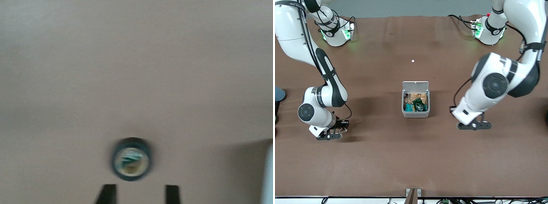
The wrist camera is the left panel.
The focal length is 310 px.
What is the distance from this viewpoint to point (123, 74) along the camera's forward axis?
0.372 metres

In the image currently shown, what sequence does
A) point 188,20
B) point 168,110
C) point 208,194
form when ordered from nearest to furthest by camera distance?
point 188,20, point 168,110, point 208,194

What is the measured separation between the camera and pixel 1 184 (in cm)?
42.1

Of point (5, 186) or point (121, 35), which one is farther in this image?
point (5, 186)

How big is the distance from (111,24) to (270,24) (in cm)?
18.3

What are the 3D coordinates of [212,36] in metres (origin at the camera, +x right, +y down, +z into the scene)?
(0.088, -0.077, 0.354)

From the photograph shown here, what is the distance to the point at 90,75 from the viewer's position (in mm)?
376

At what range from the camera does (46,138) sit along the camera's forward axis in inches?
15.74

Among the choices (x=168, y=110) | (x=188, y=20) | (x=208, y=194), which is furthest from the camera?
(x=208, y=194)

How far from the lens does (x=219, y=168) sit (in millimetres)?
395

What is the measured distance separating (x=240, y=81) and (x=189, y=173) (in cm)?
13.5

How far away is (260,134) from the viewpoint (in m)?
0.380

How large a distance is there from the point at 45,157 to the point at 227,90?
24.6 cm

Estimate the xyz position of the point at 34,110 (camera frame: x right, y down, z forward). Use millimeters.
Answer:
(-125, 10, 391)

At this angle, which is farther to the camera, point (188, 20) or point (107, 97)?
point (107, 97)

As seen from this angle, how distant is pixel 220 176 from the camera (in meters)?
0.398

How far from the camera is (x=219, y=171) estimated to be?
0.396m

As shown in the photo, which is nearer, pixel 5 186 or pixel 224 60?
pixel 224 60

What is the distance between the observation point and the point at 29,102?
38.9 cm

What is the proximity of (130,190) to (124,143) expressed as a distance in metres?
0.070

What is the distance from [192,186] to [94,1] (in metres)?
0.262

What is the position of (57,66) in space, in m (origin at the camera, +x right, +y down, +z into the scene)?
(-0.094, -0.043, 0.375)
